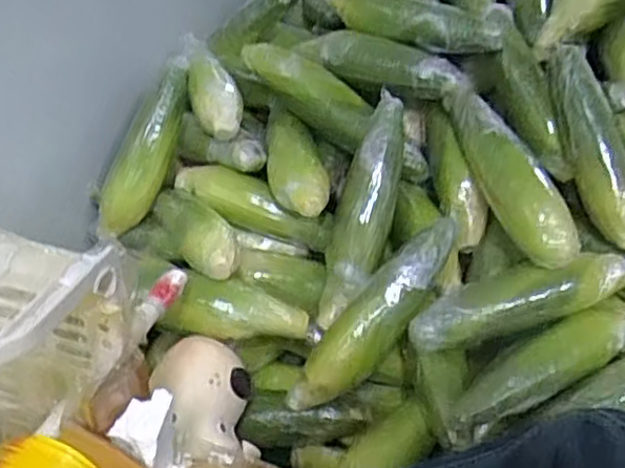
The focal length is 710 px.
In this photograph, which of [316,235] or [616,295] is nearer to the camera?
[616,295]

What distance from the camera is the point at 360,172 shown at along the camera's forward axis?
83.4 cm

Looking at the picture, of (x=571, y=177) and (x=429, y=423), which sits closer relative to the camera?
(x=429, y=423)

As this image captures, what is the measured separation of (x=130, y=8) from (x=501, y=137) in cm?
95.3

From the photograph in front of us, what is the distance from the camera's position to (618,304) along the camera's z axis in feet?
2.542

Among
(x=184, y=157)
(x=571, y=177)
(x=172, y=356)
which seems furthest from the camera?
(x=184, y=157)

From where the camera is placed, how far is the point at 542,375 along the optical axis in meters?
0.718

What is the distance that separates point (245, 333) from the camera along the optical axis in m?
0.742

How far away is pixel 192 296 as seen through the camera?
0.747 meters

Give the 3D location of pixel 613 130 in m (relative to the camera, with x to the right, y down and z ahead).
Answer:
(0.350, -0.120, 0.827)

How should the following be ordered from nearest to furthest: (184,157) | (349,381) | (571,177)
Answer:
(349,381) < (571,177) < (184,157)

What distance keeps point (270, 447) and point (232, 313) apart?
0.177 m

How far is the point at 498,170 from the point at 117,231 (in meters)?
0.495

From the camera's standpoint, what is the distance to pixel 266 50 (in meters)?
0.950

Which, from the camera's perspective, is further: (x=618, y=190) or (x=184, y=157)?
(x=184, y=157)

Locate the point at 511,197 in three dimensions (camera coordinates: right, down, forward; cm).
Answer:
(21.4, -3.9, 76.7)

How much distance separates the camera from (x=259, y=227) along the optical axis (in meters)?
0.890

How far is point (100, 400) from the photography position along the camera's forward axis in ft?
1.616

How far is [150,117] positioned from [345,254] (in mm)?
297

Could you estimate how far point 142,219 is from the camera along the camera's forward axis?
92.9cm

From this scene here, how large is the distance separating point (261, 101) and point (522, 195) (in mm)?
426

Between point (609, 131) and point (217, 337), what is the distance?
1.657 ft

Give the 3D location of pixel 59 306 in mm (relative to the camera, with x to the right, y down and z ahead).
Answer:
(-146, 42, 408)
